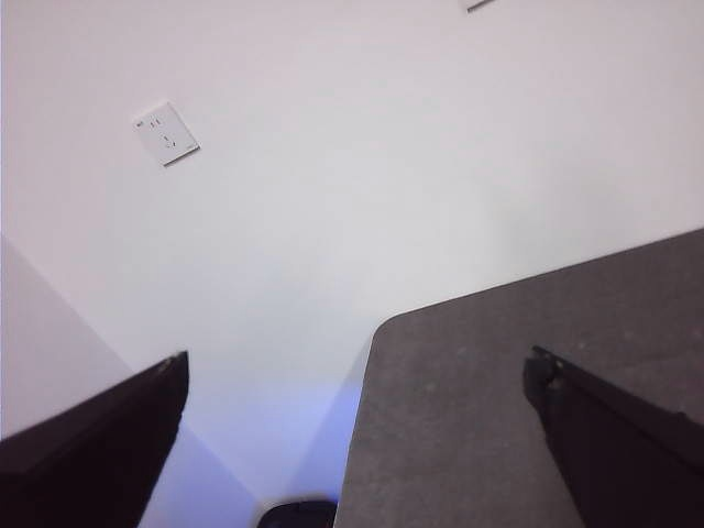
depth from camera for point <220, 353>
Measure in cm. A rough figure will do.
Somewhere near 104 centimetres.
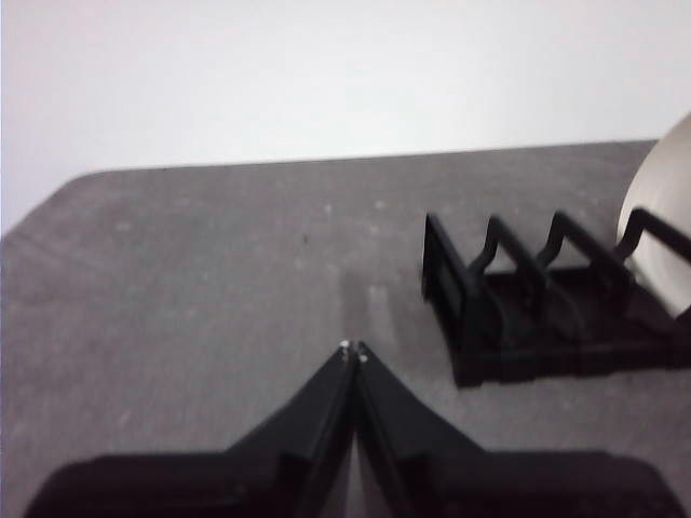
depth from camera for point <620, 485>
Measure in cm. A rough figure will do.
Somewhere near 5 centimetres.
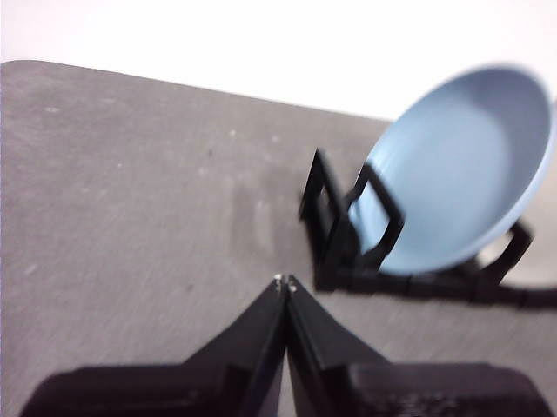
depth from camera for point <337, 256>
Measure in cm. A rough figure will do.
Somewhere near 31 centimetres.
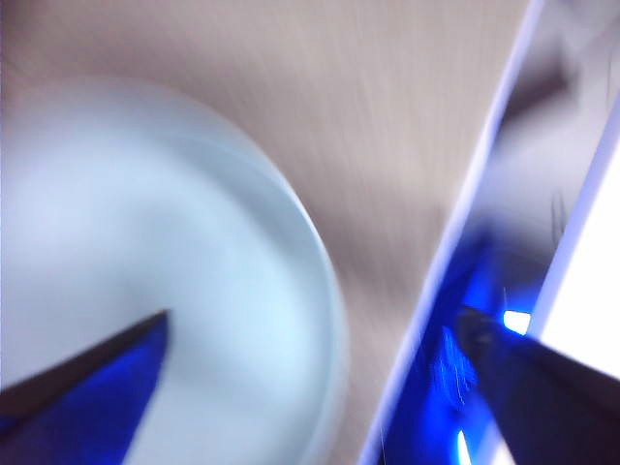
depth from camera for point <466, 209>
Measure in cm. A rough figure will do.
Somewhere near 21 centimetres.
